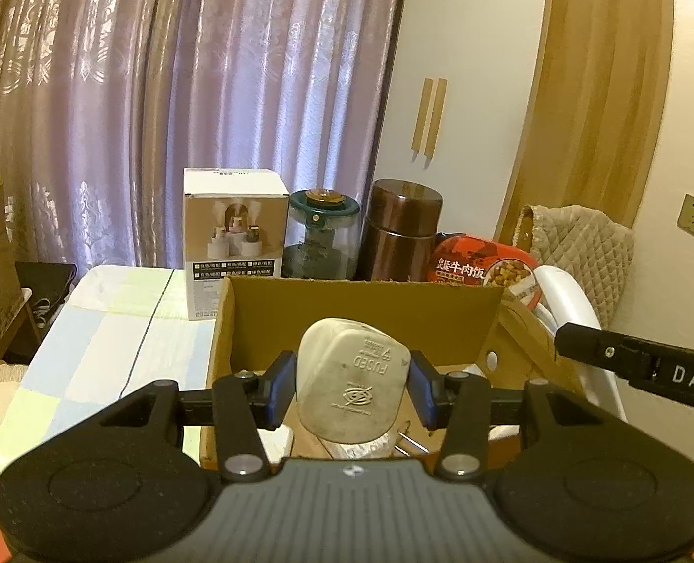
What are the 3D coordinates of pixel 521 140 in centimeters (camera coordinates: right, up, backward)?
(32.8, 26.4, -60.2)

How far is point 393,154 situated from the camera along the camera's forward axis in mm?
1188

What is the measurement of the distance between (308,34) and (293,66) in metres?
0.133

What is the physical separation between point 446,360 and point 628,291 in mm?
732

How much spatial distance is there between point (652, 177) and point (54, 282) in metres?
2.040

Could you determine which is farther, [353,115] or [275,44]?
[353,115]

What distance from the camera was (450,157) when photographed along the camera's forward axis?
85.0 centimetres

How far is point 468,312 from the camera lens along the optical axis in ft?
1.433

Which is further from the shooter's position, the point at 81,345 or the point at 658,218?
the point at 658,218

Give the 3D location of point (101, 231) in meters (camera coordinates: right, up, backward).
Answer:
(-0.996, 0.196, -1.251)

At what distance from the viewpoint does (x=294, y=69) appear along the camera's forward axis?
1.140 meters

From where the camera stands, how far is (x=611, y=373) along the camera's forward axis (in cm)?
15.6

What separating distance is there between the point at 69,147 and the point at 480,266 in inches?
56.91

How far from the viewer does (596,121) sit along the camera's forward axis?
0.606 metres

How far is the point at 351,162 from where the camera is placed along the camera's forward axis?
1.381m

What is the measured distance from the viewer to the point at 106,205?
1207 mm

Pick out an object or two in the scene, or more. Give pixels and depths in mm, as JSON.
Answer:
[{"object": "white product carton", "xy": [234, 246], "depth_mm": 448}, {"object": "green lid", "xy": [299, 201], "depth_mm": 497}, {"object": "cream fused plug adapter", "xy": [350, 387], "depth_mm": 137}, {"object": "open cardboard box", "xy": [363, 311], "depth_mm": 404}, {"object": "brown metal canister", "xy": [402, 229], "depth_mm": 519}, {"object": "table", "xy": [115, 325], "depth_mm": 431}]

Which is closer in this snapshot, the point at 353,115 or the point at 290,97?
the point at 290,97
